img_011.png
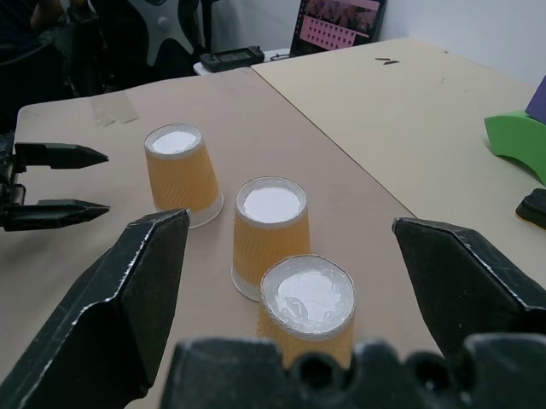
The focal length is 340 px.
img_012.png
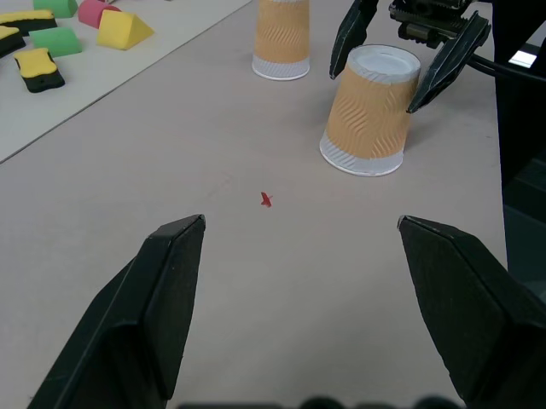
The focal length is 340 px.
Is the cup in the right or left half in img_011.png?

left

